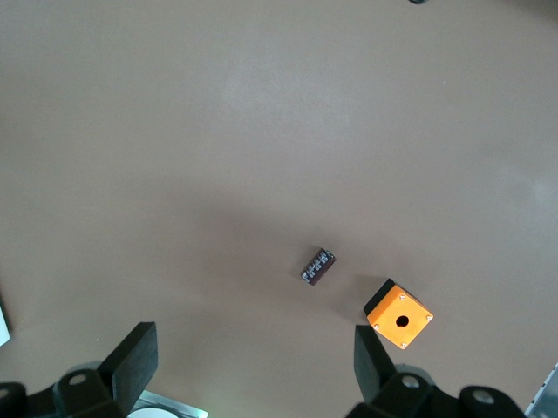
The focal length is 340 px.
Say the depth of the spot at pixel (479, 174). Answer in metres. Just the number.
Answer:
0.569
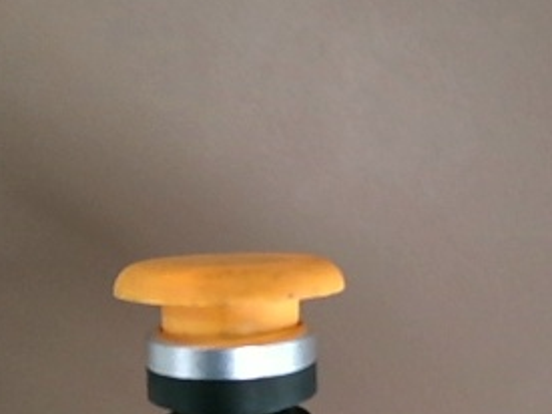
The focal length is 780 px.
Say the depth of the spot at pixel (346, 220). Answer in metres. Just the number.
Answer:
0.465
